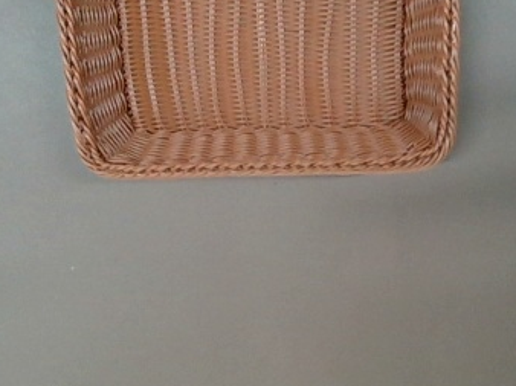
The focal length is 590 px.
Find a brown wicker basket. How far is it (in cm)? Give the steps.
Pixel: (257, 26)
Edge pixels: (62, 36), (457, 21)
Apparent size = sqrt((457 - 62)^2 + (36 - 21)^2) = 395 px
True size ≈ 34.3 cm
Depth = focal length * true size / apparent size = 590 * 34.3 / 395 = 51.2 cm
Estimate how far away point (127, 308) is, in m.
0.642
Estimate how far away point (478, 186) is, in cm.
60.0
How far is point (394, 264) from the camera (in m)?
0.622
